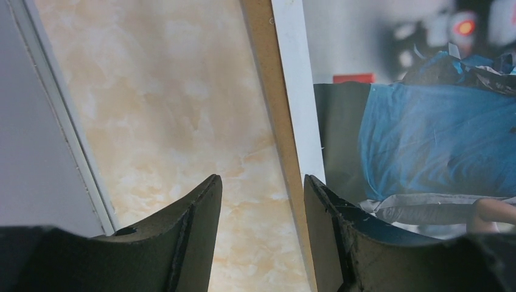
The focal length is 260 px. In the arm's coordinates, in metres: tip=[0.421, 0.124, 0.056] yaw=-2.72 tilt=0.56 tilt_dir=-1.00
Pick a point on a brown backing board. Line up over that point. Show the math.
Brown backing board: pixel (258, 15)
Going straight down, the gripper lands at: (267, 159)
Offset right in the image ≈ -0.005 m
Offset up in the image ≈ 0.089 m
Image right, in the arm's axes = (cos(yaw), sin(yaw)) = (cos(-2.72), sin(-2.72)) = (-0.912, -0.409)
Image up, in the arm's axes = (-sin(yaw), cos(yaw)) = (0.409, -0.912)
Move = offset right * image right + offset up * image up = -0.005 * (-0.912, -0.409) + 0.089 * (0.409, -0.912) = (0.041, -0.079) m
Goal = tip + move = (0.421, 0.124) + (0.041, -0.079) = (0.462, 0.045) m
Distance to move = sqrt(0.041^2 + (-0.079)^2) = 0.089 m
Lined up before the move (within 0.02 m)? 0.089 >= 0.02, so no
